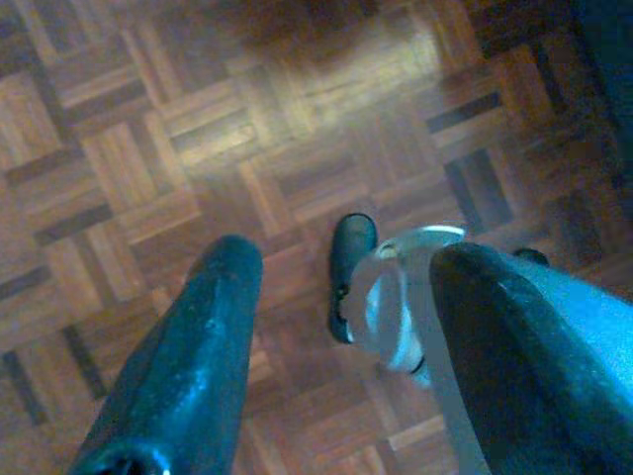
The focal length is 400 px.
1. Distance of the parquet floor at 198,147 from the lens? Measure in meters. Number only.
0.634
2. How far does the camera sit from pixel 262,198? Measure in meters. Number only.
0.638
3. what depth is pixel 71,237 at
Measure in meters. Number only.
0.645
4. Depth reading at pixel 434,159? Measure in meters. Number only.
0.636
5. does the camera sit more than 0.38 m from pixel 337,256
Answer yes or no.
Yes
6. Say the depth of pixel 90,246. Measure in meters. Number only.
0.646
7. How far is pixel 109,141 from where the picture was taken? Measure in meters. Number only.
0.634
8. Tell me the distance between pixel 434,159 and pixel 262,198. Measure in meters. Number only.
0.282
